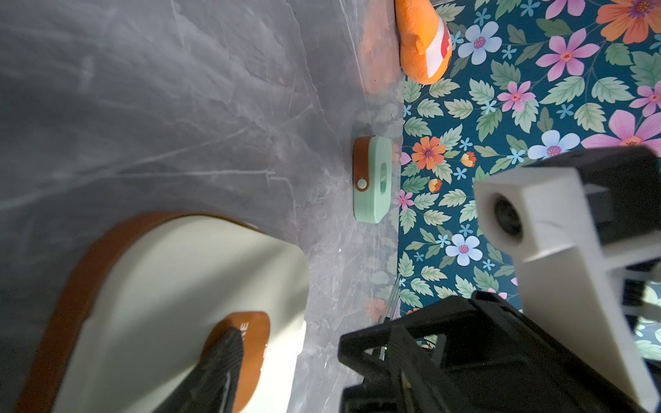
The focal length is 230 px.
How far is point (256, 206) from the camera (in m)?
0.13
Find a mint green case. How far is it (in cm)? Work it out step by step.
Pixel: (370, 201)
Edges: (371, 222), (374, 136)
Size in the image = √((374 - 371)² + (222 - 136)²) = 86 px
Physical size ≈ 9.3 cm
Distance from the camera = focal length · physical size / size in the image = 230 · 9.3 / 86 = 24.9 cm
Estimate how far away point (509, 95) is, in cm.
51.5
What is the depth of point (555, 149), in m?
0.50
